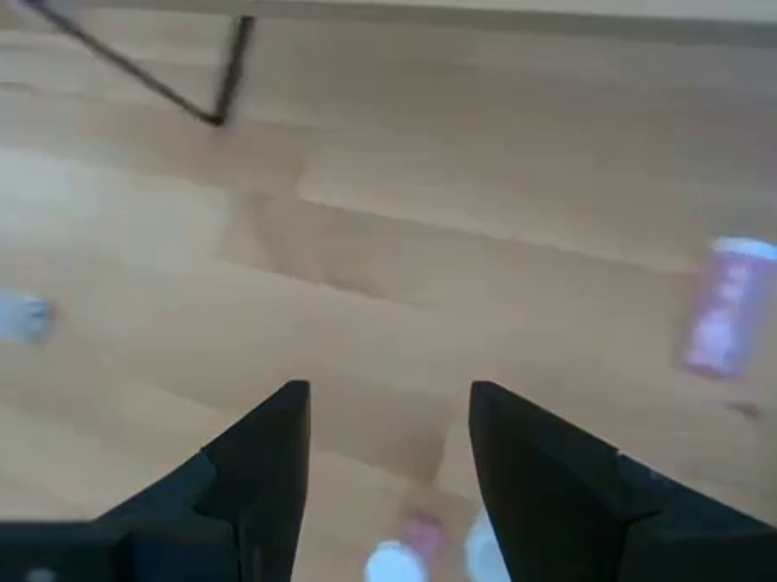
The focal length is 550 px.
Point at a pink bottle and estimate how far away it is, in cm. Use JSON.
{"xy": [726, 308], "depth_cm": 25.8}
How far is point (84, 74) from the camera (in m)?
0.415
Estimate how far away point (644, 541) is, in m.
0.056
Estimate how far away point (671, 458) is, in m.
0.260
